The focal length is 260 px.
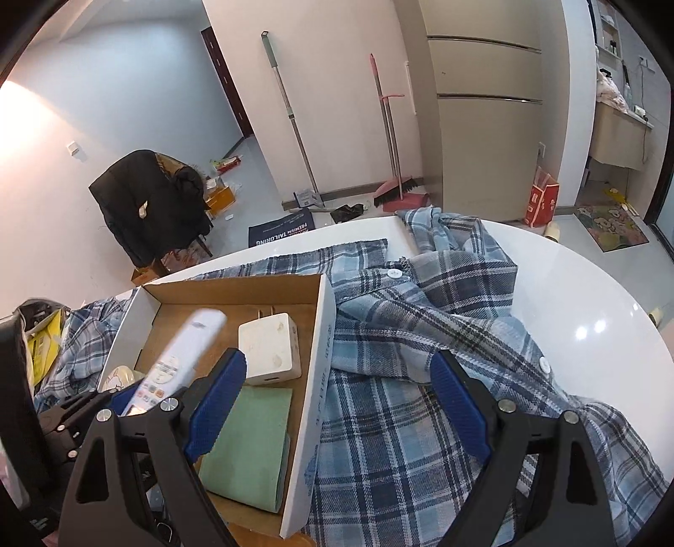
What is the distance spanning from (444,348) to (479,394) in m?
0.064

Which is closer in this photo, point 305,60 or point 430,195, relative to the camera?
point 305,60

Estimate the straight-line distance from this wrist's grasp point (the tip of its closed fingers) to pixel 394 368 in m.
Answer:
0.060

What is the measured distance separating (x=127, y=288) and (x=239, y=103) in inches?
129.16

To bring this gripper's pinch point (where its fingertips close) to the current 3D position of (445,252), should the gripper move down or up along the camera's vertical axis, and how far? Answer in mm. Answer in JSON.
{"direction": "up", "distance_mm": 59}

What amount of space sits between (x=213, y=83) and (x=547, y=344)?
4346 mm

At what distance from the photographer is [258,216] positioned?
1783 millimetres

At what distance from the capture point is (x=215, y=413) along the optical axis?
0.260 ft

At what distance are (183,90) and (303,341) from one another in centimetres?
350.4

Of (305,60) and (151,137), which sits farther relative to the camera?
(151,137)

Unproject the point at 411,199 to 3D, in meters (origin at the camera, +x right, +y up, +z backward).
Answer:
(0.432, 0.466, -1.381)

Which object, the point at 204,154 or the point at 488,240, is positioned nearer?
the point at 488,240

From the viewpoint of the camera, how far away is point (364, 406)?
164 mm

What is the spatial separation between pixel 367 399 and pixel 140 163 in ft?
4.858

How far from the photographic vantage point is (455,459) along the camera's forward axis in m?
0.120

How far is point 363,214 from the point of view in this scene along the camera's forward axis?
1.483 metres

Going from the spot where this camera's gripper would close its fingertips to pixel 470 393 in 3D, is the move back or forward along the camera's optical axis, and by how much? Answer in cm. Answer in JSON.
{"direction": "back", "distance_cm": 5.3}

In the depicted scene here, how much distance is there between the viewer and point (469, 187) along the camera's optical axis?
1038 millimetres

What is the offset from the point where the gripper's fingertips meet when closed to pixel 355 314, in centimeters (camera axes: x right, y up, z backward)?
(1.4, 1.1, -6.6)

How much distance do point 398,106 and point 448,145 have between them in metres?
0.484

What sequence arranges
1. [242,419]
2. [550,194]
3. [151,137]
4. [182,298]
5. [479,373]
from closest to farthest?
[479,373] → [242,419] → [182,298] → [550,194] → [151,137]

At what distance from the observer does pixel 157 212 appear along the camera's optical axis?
1.096 meters

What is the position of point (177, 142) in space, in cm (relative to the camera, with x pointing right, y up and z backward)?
(-171.0, 149.1, -211.0)

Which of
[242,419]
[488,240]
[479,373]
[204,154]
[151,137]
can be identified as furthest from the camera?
[204,154]

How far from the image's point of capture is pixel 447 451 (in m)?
0.125

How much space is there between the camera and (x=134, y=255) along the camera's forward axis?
1.211 metres

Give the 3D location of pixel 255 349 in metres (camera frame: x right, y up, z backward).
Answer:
(-0.061, -0.052, -0.185)
